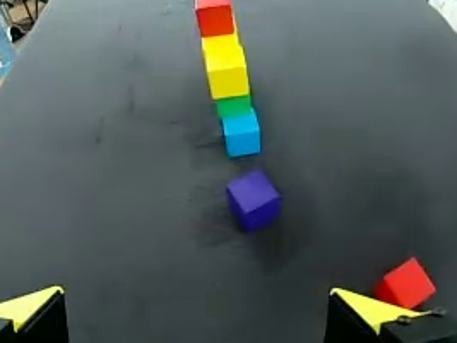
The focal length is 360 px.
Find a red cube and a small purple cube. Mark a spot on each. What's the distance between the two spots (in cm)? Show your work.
Red cube: at (209, 4), depth ≈ 28.1 cm
Small purple cube: at (252, 196), depth ≈ 26.8 cm
Difference in the image plane ≈ 16.0 cm
Depth difference = 28.1 − 26.8 = 1.3 cm
Straight-line distance = √(difference in the image plane² + depth difference²) = √(16.0² + 1.3²) = 16.1 cm
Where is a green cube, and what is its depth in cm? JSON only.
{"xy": [230, 107], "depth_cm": 31.0}
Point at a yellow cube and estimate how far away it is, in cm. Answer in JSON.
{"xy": [225, 60], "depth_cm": 27.7}
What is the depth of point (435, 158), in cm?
29.1
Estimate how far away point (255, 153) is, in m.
0.33
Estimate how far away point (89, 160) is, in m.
0.36
